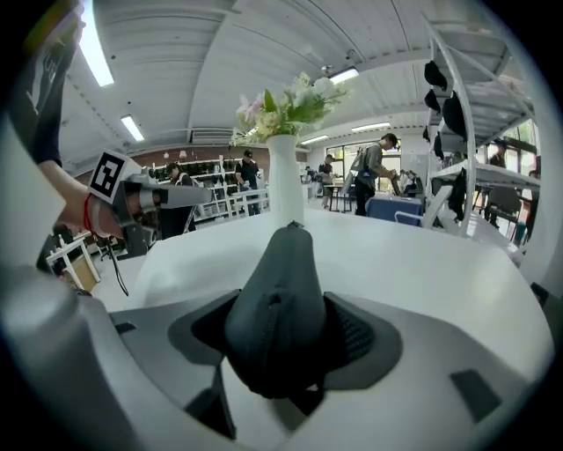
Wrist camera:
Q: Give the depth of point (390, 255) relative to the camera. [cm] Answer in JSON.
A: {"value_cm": 19.5}
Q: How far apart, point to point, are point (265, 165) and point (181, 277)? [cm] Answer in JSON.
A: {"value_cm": 532.0}
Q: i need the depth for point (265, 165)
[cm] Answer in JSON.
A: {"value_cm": 486.7}
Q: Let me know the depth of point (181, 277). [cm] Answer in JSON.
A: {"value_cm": 18.1}
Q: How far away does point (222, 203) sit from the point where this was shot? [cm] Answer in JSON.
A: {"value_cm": 416.3}
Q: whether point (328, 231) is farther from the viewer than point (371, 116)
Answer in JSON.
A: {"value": false}
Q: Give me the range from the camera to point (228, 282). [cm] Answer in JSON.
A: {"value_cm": 17.3}
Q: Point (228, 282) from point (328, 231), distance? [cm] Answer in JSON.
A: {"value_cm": 25.5}
